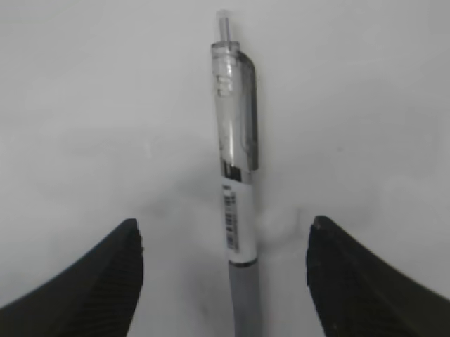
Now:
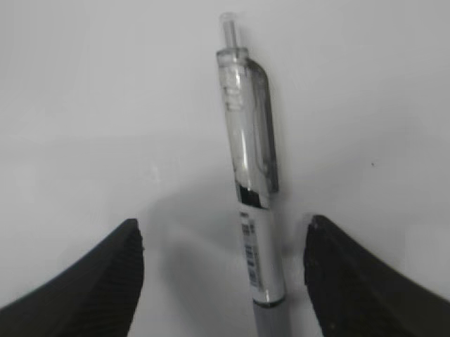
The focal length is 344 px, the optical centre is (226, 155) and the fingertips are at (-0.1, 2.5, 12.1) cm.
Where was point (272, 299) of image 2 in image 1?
[246, 260]
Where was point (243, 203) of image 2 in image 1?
[226, 177]
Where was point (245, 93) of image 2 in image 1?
[234, 81]
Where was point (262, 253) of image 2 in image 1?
[240, 221]
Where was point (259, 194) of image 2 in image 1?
[240, 170]
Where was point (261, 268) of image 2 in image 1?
[239, 233]
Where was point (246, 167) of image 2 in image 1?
[231, 146]
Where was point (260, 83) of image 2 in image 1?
[248, 74]
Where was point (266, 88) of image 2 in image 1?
[253, 78]
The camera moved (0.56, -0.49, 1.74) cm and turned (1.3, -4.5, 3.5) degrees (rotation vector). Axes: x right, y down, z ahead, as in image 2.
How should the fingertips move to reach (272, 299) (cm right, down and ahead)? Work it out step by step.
Same point in image 1: (246, 260)
Lens distortion: small
With the camera's turn undone = (246, 260) rotated by (-1.3, 4.5, -3.5) degrees = (280, 267)
Shift in y = 267 - 299 = -32 px
Pixels from centre = 267 - 155 = 112 px
Depth = (focal length * move down - pixels from centre * move ahead) / shift = (344 * (-0.49) - 112 * 1.74) / (-32) = (-168.56 - 194.88) / (-32) = -363.44 / (-32) = 11.4 cm
Right of the camera = (x - centre x) * depth / focal length = (272 - 226) * 11.4 / 344 = 1.5 cm
Down from the camera = (y - centre y) * depth / focal length = (299 - 155) * 11.4 / 344 = 4.8 cm
Offset = (right, down, depth) - fingertips = (1.5, 4.8, 11.4) - (-0.1, 2.5, 12.1) = (1.6, 2.3, -0.7) cm
Is that point where the fingertips would close? maybe
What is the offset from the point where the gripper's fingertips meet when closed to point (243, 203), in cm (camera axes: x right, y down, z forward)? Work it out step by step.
Same point in image 1: (226, 177)
Lens distortion: small
With the camera's turn undone = (226, 177) rotated by (-1.3, 4.5, -3.5) degrees = (255, 184)
Shift in y = 184 - 203 = -19 px
Pixels from centre = 184 - 155 = 29 px
Depth = (focal length * move down - pixels from centre * move ahead) / shift = (344 * (-0.49) - 29 * 1.74) / (-19) = (-168.56 - 50.46) / (-19) = -219.02 / (-19) = 11.5 cm
Right of the camera = (x - centre x) * depth / focal length = (243 - 226) * 11.5 / 344 = 0.6 cm
Down from the camera = (y - centre y) * depth / focal length = (203 - 155) * 11.5 / 344 = 1.6 cm
Offset = (right, down, depth) - fingertips = (0.6, 1.6, 11.5) - (-0.1, 2.5, 12.1) = (0.7, -0.9, -0.6) cm
Is that point where the fingertips would close? maybe
